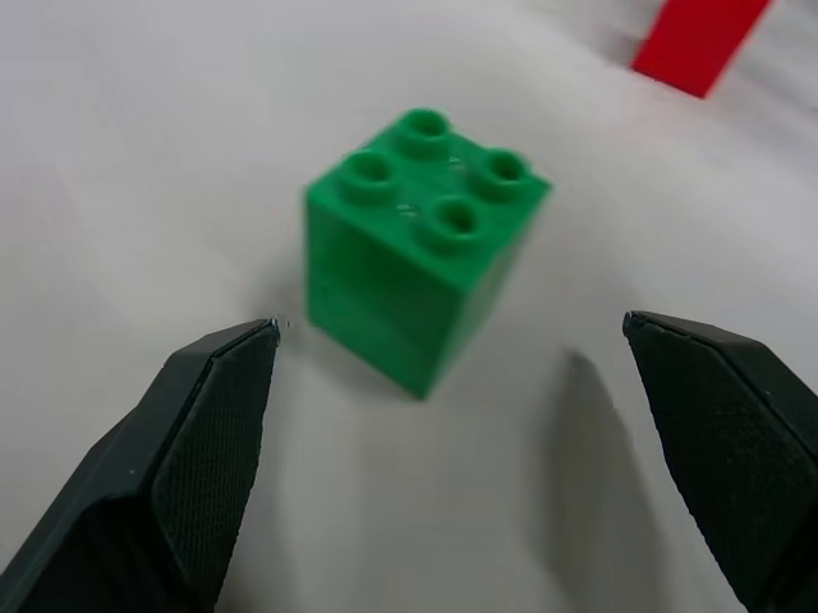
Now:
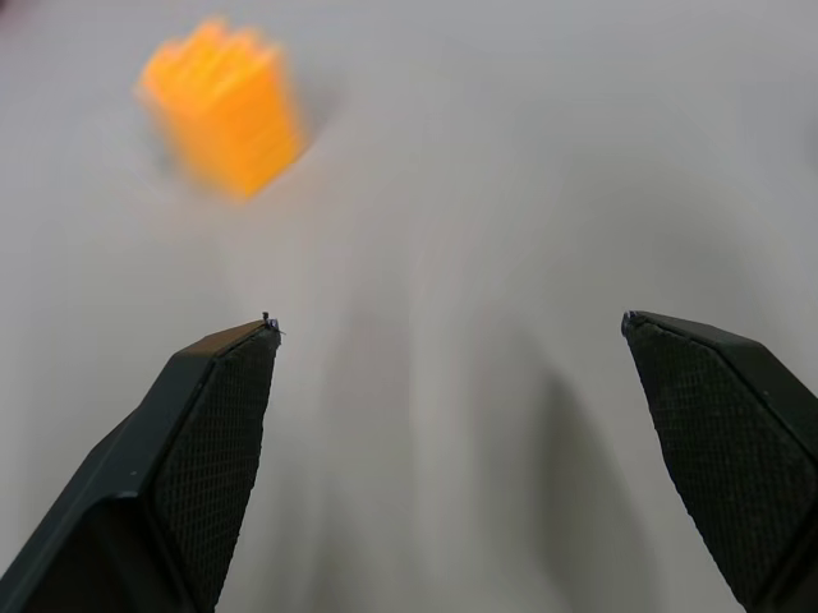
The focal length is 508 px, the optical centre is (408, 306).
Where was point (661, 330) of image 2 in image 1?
on the gripper
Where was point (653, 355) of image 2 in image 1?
on the gripper
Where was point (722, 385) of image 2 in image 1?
on the gripper
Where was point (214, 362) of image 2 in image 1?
on the gripper
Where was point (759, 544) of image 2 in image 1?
on the gripper
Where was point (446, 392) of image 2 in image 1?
out of view
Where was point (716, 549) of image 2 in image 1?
on the gripper
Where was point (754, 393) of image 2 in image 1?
on the gripper
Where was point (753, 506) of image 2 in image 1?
on the gripper
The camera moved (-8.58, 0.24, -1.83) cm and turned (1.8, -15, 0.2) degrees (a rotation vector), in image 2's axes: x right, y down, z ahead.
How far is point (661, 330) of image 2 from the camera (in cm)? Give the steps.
Match in image 1: it moves with the camera, so can't triangulate
Depth: about 8.8 cm
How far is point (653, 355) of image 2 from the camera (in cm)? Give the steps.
Match in image 1: it moves with the camera, so can't triangulate
Depth: about 9.0 cm
